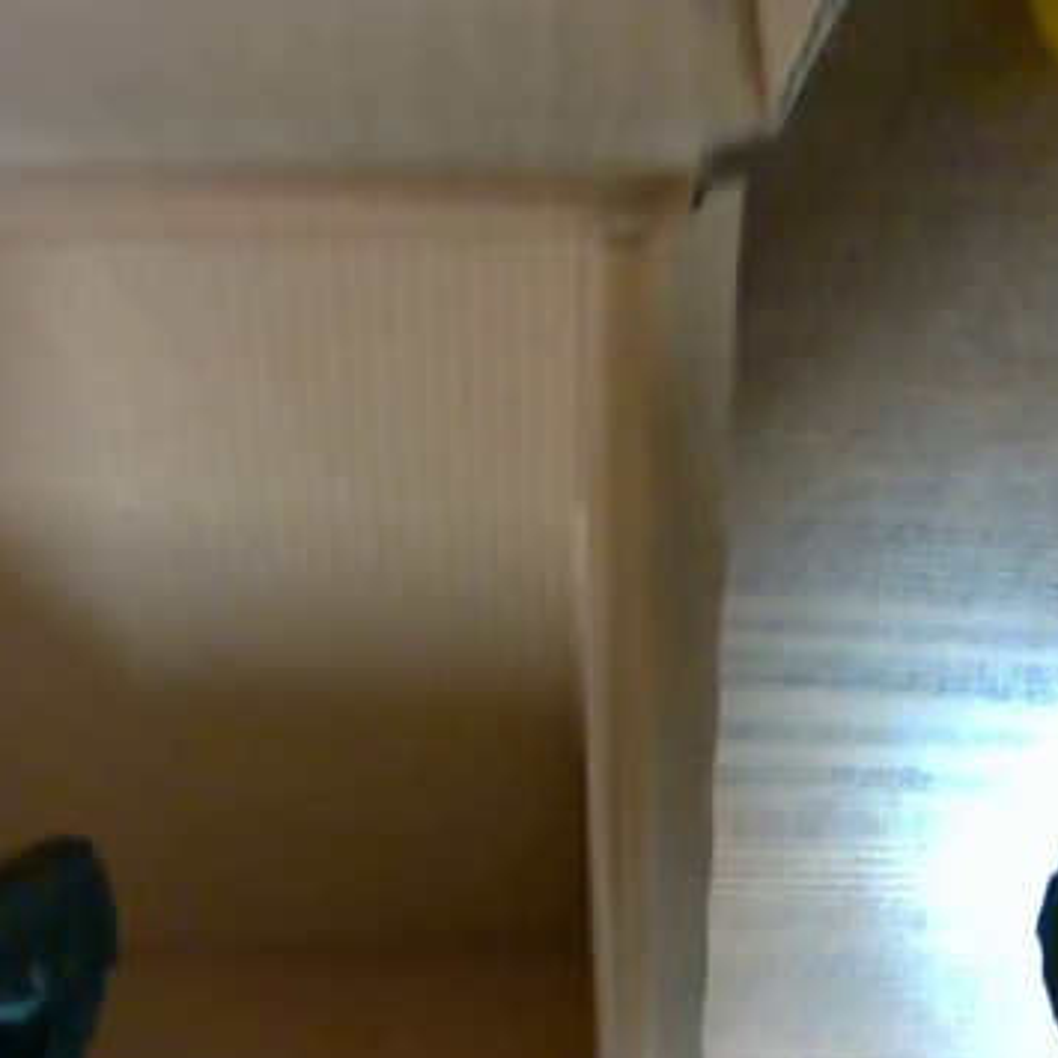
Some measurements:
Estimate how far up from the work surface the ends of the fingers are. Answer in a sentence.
The drop is 7.4 centimetres.
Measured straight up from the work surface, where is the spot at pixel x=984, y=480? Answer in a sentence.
Its height is 0.0 centimetres.
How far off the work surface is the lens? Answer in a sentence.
The camera is at 15.5 centimetres.
